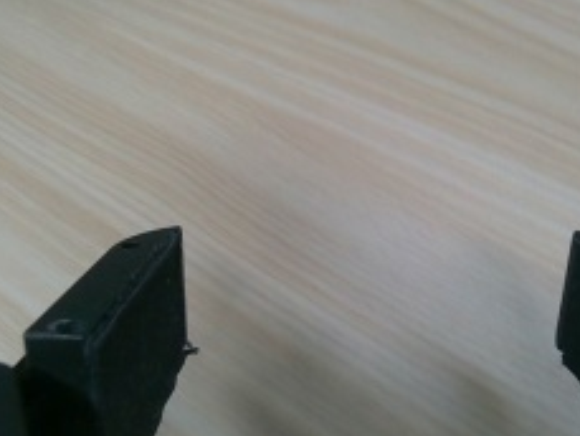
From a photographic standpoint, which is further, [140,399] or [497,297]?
[497,297]

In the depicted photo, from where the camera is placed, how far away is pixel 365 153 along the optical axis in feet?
0.500

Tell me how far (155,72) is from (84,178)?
0.041 metres

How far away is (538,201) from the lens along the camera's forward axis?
14.2cm

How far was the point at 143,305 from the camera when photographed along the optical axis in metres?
0.078

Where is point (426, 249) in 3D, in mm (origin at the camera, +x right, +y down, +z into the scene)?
(35, 8, 137)

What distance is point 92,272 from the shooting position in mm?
79

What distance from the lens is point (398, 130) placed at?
0.155 metres

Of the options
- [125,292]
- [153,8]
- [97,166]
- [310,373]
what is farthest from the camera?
[153,8]

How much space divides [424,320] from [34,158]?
115 mm

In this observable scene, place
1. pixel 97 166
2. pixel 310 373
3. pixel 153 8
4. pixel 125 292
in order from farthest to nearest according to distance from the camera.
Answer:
pixel 153 8
pixel 97 166
pixel 310 373
pixel 125 292

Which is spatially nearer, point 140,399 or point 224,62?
point 140,399

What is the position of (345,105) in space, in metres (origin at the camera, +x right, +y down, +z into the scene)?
(0.016, -0.033, 0.161)

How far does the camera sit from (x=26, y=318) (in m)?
0.134

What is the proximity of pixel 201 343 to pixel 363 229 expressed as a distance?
0.049m

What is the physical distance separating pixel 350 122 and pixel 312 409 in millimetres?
79

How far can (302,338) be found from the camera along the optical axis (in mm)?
128

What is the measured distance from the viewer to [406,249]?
0.138m

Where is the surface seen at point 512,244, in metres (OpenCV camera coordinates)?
(0.057, 0.007, 0.137)

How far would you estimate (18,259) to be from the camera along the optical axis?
14.2 centimetres

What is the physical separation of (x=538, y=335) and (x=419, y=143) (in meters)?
0.060

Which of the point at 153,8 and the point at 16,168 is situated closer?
the point at 16,168

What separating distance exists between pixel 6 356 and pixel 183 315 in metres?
0.059
